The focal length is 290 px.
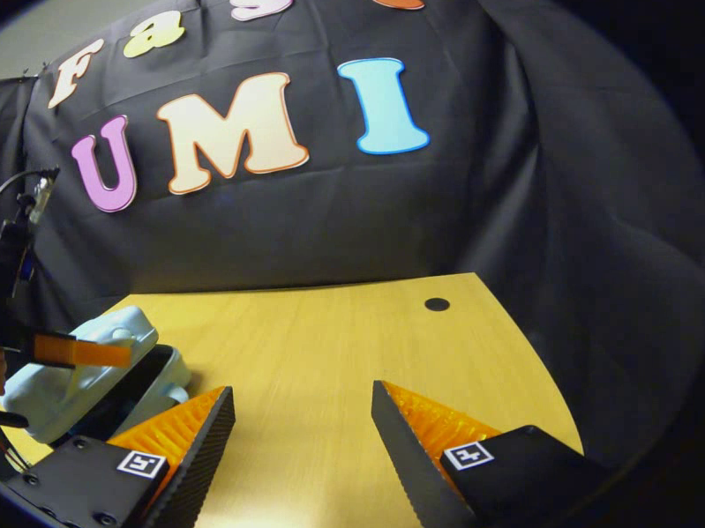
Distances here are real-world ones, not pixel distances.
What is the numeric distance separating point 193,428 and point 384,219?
2.151 feet

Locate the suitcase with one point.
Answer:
(87, 377)

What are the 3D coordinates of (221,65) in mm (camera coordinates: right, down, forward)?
(-308, -606, 508)

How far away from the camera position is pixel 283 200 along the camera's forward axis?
654 millimetres

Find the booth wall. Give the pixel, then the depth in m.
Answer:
(351, 210), 0.676 m

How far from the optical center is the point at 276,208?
660 millimetres

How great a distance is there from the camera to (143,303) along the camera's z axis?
0.69 meters

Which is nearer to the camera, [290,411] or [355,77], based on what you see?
[290,411]

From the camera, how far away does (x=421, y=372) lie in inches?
17.18

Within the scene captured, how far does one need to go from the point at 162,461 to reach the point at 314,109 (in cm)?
72.8

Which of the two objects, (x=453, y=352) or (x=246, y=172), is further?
(x=246, y=172)

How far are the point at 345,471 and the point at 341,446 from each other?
1.76 inches

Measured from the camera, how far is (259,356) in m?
0.49

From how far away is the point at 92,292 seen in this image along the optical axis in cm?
69.8

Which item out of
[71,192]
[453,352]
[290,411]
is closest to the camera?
[290,411]

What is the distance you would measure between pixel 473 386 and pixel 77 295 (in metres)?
1.29

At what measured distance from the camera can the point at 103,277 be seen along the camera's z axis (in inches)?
27.01

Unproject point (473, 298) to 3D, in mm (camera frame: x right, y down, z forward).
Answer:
(301, 92, 648)

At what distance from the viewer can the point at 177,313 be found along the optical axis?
0.64 meters
